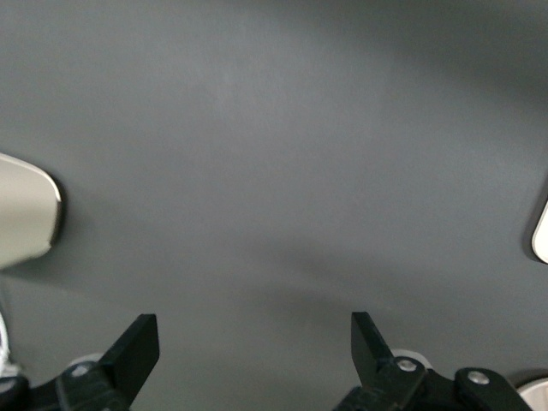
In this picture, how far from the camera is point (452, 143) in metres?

Approximately 0.458 m

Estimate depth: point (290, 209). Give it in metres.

Approximately 0.483 m

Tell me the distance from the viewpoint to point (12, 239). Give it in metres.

Approximately 0.414 m

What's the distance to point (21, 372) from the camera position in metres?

Approximately 0.548 m

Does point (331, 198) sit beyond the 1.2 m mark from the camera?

Nope

